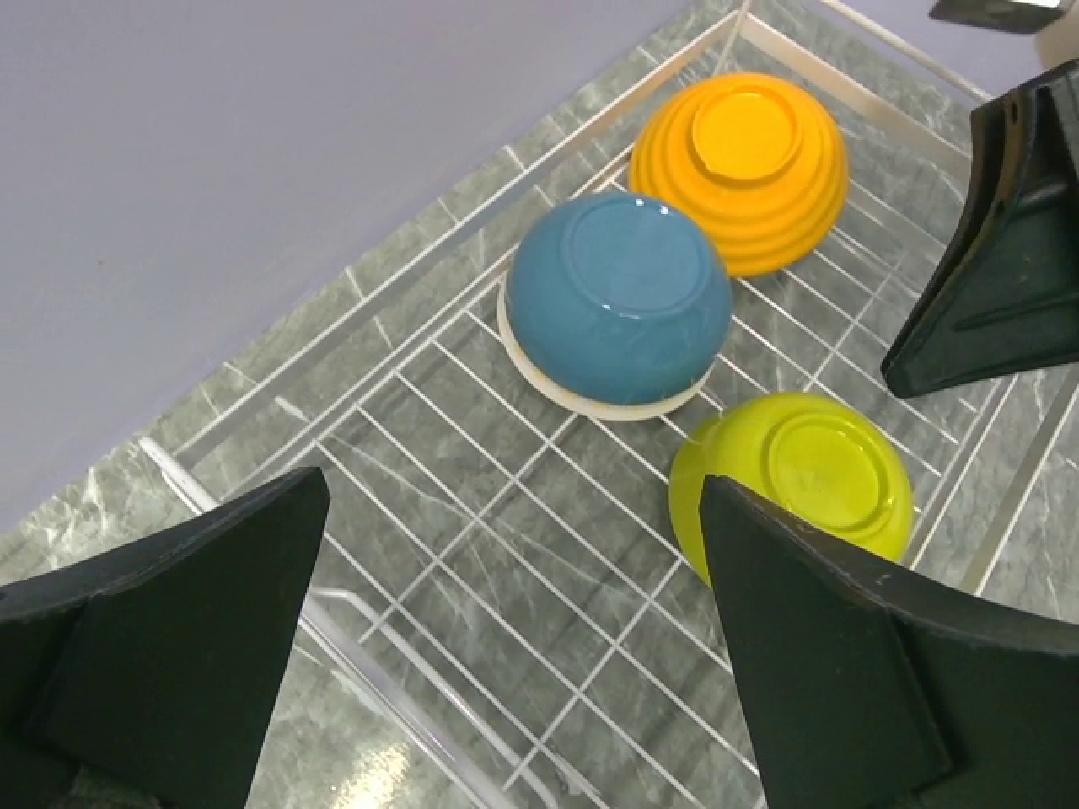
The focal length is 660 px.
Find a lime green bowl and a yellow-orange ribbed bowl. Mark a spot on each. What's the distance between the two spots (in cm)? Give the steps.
Lime green bowl: at (803, 450), depth ≈ 28.6 cm
Yellow-orange ribbed bowl: at (744, 150), depth ≈ 34.3 cm
Gap across the image ≈ 15.3 cm
Depth gap = 34.3 − 28.6 = 5.7 cm
Distance = √(gap across the image² + depth gap²) = √(15.3² + 5.7²) = 16.3 cm
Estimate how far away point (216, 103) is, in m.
0.271
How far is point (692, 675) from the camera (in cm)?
33.4
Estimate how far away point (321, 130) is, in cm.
32.6
